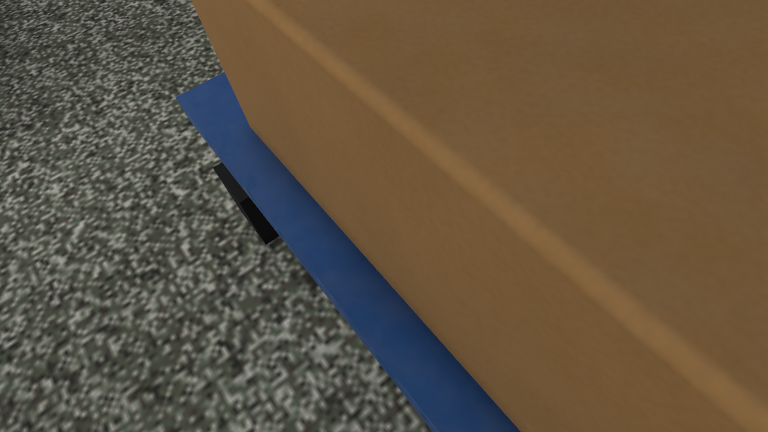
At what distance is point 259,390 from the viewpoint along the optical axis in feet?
2.704

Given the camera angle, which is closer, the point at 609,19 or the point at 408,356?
the point at 609,19

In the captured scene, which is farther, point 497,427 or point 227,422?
point 227,422

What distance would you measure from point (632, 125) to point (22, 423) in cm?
112.1

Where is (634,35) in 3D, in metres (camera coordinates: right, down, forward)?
(0.158, -0.114, 0.265)

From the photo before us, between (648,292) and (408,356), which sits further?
(408,356)

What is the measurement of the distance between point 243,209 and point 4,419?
0.615 metres

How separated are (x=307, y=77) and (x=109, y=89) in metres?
1.333

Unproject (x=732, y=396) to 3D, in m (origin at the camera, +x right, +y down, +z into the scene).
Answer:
(0.130, 0.067, 0.157)

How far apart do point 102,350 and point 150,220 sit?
0.320m

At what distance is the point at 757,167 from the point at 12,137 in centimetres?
166.0

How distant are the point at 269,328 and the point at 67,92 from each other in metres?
1.085

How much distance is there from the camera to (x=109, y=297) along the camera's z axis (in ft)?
3.115

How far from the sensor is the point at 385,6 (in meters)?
0.297

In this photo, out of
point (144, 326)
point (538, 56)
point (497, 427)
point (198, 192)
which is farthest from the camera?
point (198, 192)

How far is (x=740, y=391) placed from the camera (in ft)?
0.513

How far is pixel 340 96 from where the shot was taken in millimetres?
285

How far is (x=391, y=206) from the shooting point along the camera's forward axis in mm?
331

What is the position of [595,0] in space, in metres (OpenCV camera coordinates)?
(0.144, -0.147, 0.286)

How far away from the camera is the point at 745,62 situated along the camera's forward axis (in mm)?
246

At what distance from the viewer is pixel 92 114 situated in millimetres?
1274

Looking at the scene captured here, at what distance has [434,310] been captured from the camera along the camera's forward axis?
0.406m

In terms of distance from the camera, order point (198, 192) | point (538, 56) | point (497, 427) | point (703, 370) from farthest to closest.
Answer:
point (198, 192)
point (497, 427)
point (538, 56)
point (703, 370)
